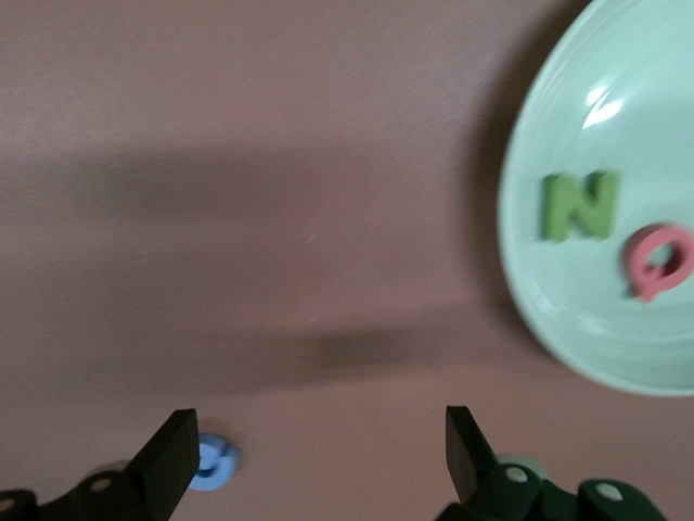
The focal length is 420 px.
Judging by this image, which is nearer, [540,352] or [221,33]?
[221,33]

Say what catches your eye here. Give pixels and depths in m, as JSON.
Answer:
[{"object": "plate", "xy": [564, 293], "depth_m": 0.203}]

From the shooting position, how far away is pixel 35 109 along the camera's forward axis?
179 mm

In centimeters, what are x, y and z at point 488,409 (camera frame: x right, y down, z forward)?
(7.7, 8.1, 23.0)

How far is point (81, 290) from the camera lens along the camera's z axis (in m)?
0.203

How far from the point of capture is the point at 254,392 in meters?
0.223

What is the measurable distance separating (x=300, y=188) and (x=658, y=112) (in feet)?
0.536

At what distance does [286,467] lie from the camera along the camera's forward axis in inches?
9.35

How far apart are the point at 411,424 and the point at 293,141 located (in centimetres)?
16.2

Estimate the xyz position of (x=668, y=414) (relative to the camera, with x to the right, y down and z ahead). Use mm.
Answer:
(180, 86, 235)

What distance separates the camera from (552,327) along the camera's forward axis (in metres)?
0.196

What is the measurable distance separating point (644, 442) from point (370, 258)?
0.196 metres

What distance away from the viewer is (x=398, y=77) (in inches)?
7.10

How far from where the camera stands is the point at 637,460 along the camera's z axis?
0.800 feet

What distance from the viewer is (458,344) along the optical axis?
0.218 metres

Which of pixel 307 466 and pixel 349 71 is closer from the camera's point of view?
pixel 349 71

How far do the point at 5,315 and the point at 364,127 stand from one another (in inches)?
7.78

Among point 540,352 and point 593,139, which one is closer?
point 593,139
